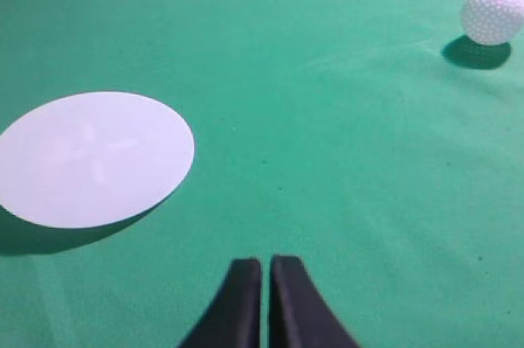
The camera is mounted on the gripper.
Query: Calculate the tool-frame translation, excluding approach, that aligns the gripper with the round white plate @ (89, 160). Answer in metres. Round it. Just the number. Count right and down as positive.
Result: (-0.10, 0.06)
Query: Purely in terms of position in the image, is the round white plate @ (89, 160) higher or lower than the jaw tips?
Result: higher
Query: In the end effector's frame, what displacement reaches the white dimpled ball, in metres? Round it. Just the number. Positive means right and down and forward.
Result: (0.14, -0.02, 0.27)
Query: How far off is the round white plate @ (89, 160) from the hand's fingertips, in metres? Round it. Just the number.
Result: 0.24
